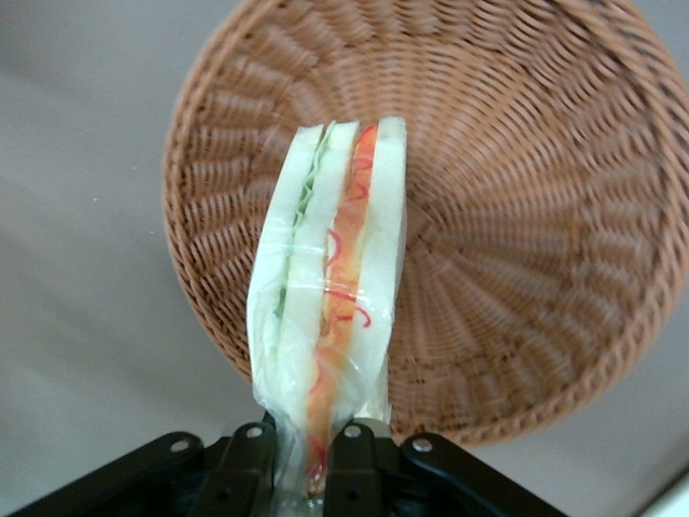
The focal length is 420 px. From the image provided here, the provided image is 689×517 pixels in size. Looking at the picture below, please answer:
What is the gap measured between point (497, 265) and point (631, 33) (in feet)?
0.443

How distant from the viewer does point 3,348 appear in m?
0.407

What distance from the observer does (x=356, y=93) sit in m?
0.253

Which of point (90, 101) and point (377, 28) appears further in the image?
point (90, 101)

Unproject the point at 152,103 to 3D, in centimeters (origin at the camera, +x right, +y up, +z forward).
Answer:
(-13.9, 11.4, 29.6)

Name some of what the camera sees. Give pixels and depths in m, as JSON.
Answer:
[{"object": "wrapped sandwich", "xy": [327, 323], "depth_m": 0.132}, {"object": "wicker basket", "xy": [538, 217], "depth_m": 0.251}]

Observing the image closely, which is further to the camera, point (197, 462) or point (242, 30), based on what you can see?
point (242, 30)

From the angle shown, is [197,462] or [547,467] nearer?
[197,462]

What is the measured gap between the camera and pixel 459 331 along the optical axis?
0.942 ft

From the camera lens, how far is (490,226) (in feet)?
0.847

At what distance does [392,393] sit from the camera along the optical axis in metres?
0.298

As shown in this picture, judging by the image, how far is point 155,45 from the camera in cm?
28.2

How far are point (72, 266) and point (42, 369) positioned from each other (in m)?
0.128

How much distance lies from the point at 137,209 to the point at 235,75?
0.493 feet

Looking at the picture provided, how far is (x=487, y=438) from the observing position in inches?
10.37

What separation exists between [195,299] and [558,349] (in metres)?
0.235

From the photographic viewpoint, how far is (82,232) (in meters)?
0.344

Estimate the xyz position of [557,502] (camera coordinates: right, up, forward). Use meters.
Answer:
(0.168, -0.191, 0.332)
